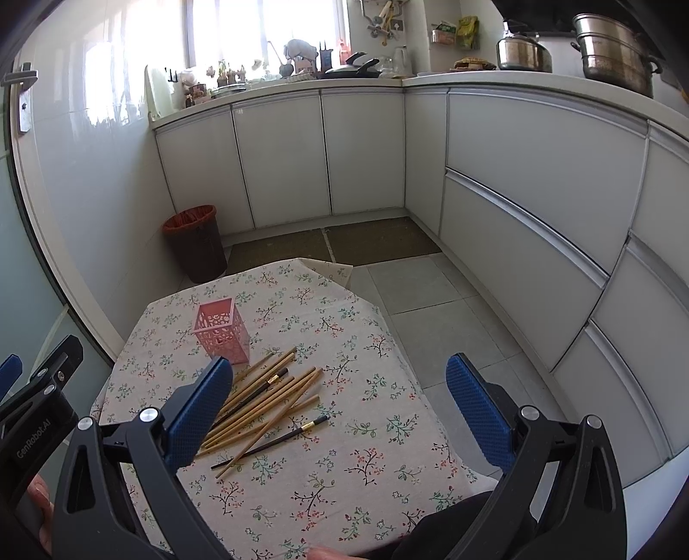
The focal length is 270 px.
(1) In three-dimensional space, how far apart are the surface at (396,416) and the surface at (346,137)? Use cm.
Solution: The distance is about 115.1 cm.
(2) In three-dimensional space, how far apart are the surface at (230,234) and the surface at (212,402)? Use cm.
Solution: The distance is about 134.8 cm.
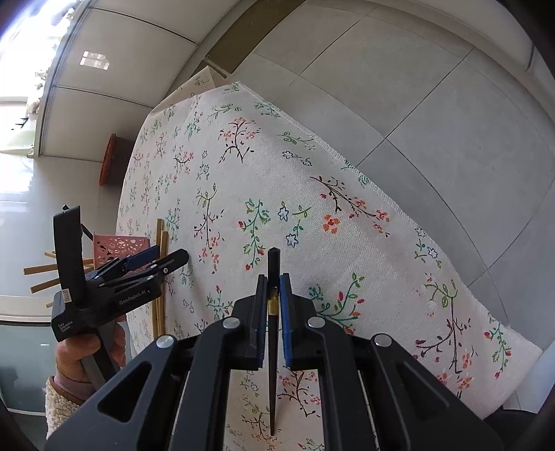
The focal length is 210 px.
(3) In three-dimensional space, how far apart are the surface at (150,284) and the surface at (362,180)? Use cm.
Solution: The distance is about 19.6 cm.
(4) In three-dimensional space, how far apart are the surface at (439,128) and the surface at (332,53)? Use cm.
Solution: The distance is about 32.2 cm.
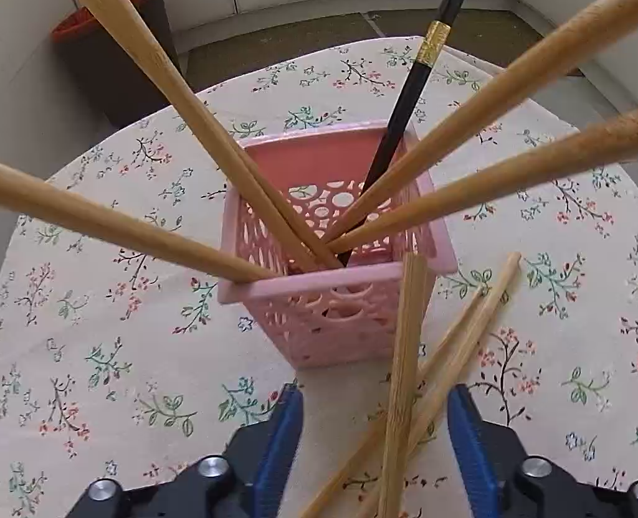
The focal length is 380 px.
(5) In three-dimensional space, how far apart are the surface at (594,217) and the surface at (382,281)? Use cm.
Solution: The distance is about 22.0 cm.
(6) In three-dimensional space, how far apart are the surface at (428,83) and the surface at (581,218)? Use cm.
Solution: The distance is about 17.9 cm.
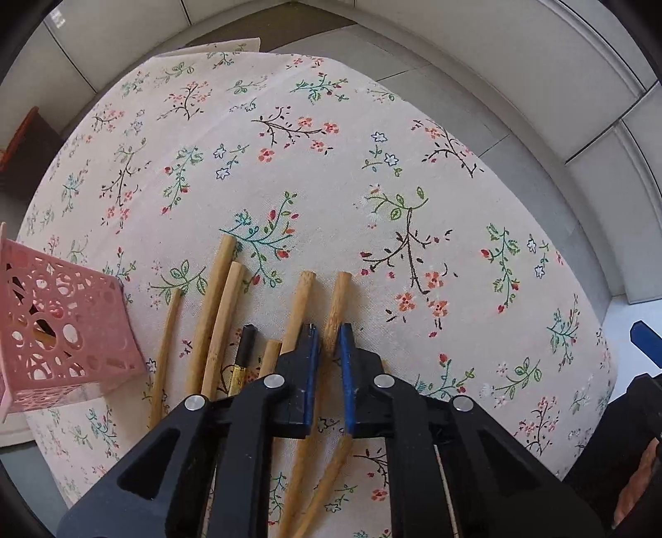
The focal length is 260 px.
(7) In three-dimensional space, how far apart are the surface at (188,253) and the surface at (292,118)? Use cm.
Solution: The distance is about 10.9 cm.
(8) In three-dimensional space, how far apart are the surface at (358,108) and the surface at (134,393)? Use cm.
Solution: The distance is about 24.3 cm.
